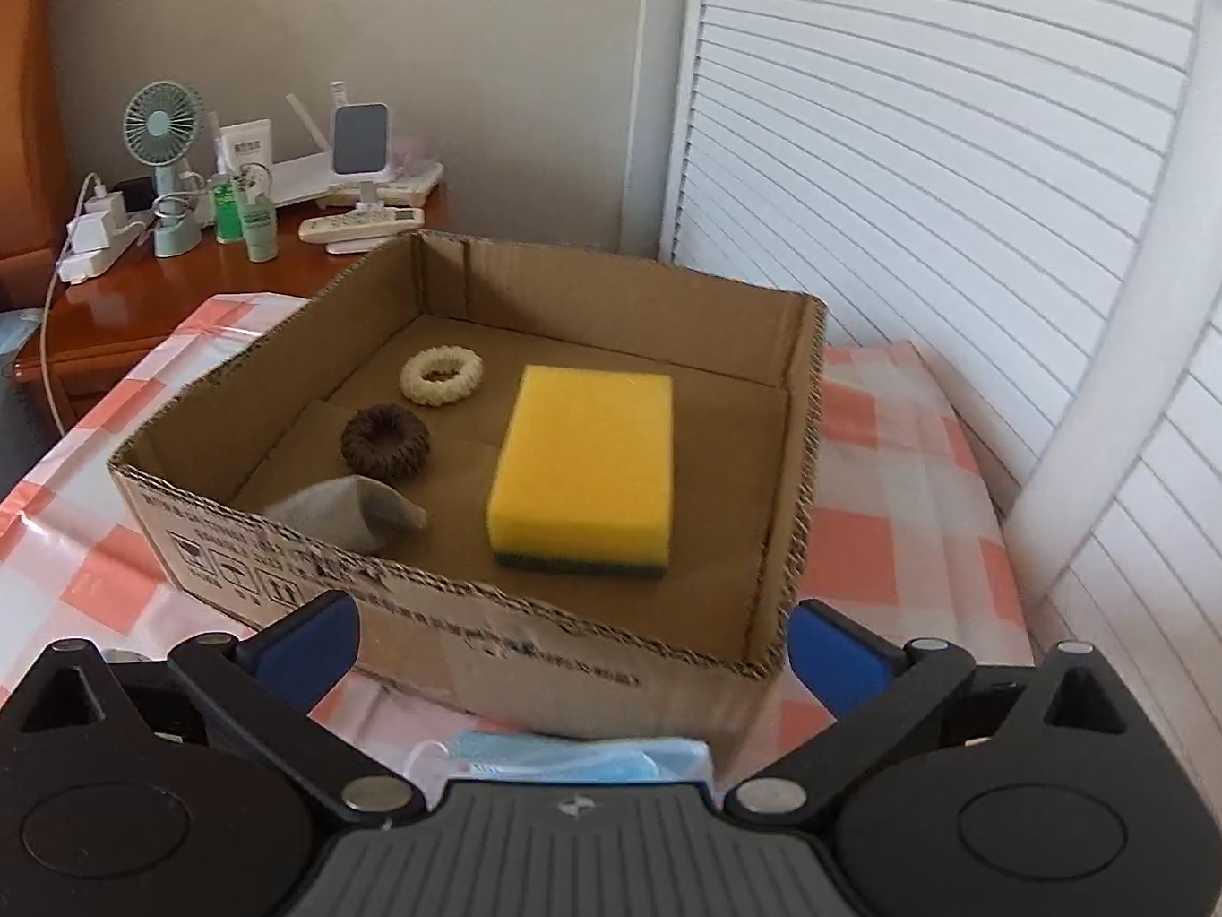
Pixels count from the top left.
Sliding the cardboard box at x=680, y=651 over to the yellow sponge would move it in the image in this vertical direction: up.
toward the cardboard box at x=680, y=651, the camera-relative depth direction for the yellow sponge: closer
